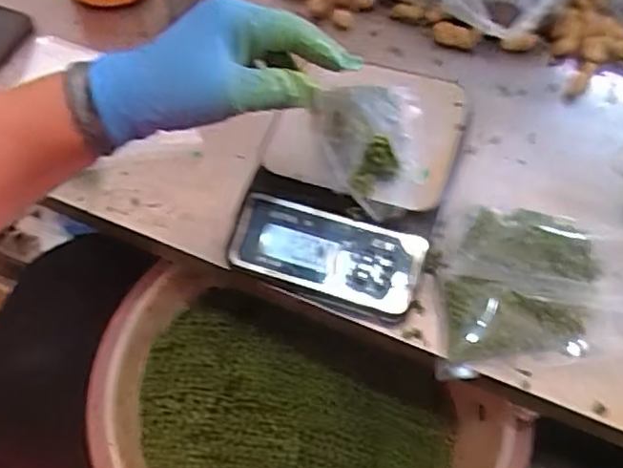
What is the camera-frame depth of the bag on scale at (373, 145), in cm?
47.1
